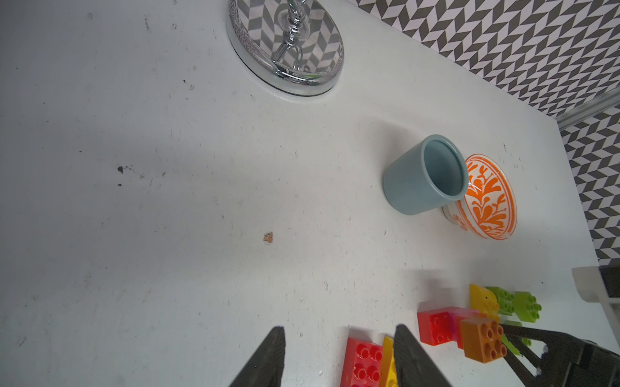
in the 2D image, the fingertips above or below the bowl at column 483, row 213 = Below
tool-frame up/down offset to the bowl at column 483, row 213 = Down: 71 mm
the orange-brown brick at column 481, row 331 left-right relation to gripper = Right
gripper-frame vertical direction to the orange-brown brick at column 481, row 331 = Down
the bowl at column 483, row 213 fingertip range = 348 mm
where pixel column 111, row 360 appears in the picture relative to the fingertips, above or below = Below
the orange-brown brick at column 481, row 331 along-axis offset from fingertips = 75 mm
